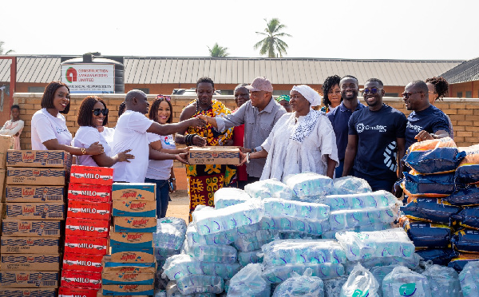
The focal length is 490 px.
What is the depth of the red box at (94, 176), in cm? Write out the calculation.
Endpoints: (70, 173), (113, 176)
Real span ≈ 37.5 cm
Span in pixels = √((113 - 70)² + (176 - 173)²) = 43 px
Depth = focal length × real span / span in pixels = 490 × 37.5 / 43 = 427.3 cm
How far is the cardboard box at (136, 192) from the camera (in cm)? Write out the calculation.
Endpoints: (111, 191), (156, 192)
Real span ≈ 38.2 cm
Span in pixels = √((156 - 111)² + (192 - 191)²) = 45 px
Depth = focal length × real span / span in pixels = 490 × 38.2 / 45 = 416.0 cm
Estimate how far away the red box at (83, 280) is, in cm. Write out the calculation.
Endpoints: (61, 278), (101, 281)
Real span ≈ 35.2 cm
Span in pixels = √((101 - 61)² + (281 - 278)²) = 40 px
Depth = focal length × real span / span in pixels = 490 × 35.2 / 40 = 431.2 cm
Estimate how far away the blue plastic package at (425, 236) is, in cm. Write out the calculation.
Endpoints: (404, 228), (451, 233)
Real span ≈ 38.2 cm
Span in pixels = √((451 - 404)² + (233 - 228)²) = 47 px
Depth = focal length × real span / span in pixels = 490 × 38.2 / 47 = 398.3 cm
